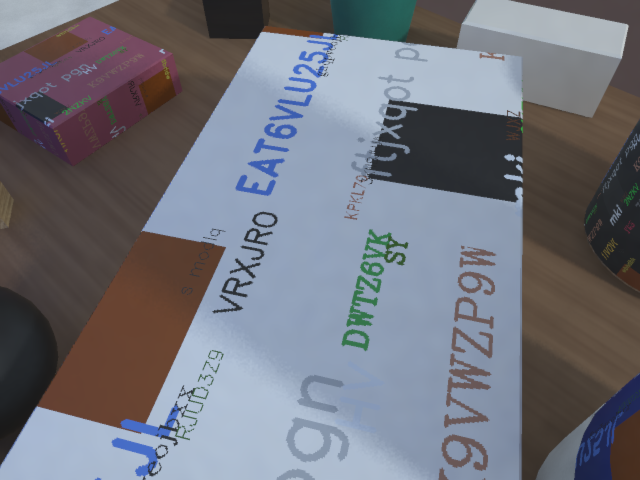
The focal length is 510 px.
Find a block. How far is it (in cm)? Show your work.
Location: (549, 50)
Edges: (458, 39), (614, 72)
Size in the image = sqrt((614 - 458)**2 + (72 - 39)**2) = 159 px
True size ~ 8.5 cm
Distance from the camera = focal length * true size / size in the image = 510 * 8.5 / 159 = 27.3 cm
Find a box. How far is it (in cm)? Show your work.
Location: (84, 88)
Edges: (15, 129), (143, 41)
Size in the image = sqrt((143 - 15)**2 + (129 - 41)**2) = 155 px
True size ~ 8.9 cm
Distance from the camera = focal length * true size / size in the image = 510 * 8.9 / 155 = 29.3 cm
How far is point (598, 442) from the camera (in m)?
0.130
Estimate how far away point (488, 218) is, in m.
0.164
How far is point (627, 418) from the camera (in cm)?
11.7
